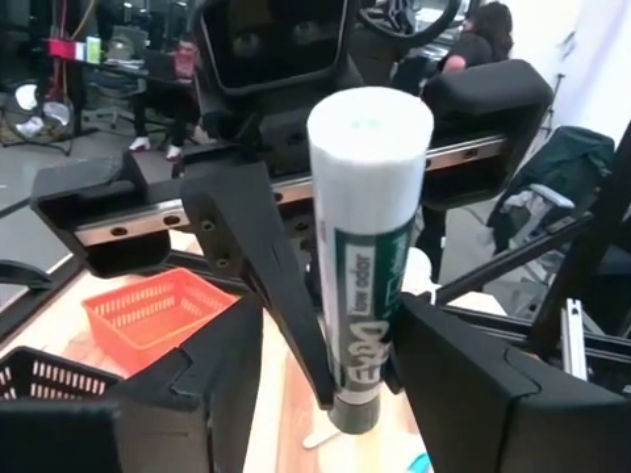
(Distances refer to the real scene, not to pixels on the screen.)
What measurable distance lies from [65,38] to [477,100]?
14.873 ft

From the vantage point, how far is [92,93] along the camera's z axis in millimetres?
4105

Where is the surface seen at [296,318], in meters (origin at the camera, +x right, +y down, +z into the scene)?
(-0.006, 0.024, 0.124)

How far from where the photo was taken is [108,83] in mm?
3956

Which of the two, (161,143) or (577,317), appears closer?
(577,317)

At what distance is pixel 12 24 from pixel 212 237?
5.116 metres

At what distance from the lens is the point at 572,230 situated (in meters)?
0.608

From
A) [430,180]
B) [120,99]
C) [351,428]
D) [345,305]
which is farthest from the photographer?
[120,99]

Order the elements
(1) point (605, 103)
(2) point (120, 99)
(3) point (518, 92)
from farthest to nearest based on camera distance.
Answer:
1. (2) point (120, 99)
2. (1) point (605, 103)
3. (3) point (518, 92)

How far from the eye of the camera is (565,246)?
63.3cm

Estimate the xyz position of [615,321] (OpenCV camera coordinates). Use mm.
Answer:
(1662, 471, 2430)

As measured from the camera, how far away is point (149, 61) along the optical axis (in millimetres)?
3602

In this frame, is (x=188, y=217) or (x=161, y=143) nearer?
(x=188, y=217)

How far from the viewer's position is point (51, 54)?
143.78 inches

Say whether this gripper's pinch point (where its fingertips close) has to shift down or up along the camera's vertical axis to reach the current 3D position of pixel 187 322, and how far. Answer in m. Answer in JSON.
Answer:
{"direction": "down", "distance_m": 0.097}

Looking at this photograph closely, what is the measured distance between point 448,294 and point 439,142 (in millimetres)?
532

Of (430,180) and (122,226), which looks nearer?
(122,226)

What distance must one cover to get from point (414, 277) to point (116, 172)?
0.480 meters

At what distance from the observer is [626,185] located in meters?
0.572

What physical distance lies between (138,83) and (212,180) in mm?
4274

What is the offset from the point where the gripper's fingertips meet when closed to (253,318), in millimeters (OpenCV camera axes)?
(-17, -3, -22)

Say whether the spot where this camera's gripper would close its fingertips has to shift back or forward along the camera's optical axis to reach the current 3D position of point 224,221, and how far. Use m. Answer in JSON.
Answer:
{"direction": "forward", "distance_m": 0.025}

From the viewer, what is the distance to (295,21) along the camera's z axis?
138 mm

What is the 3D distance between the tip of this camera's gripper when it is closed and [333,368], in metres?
0.016

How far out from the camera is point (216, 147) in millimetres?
149

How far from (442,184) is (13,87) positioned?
4.696m

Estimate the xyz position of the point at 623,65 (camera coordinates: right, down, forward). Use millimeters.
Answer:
(2270, -1265, 3255)
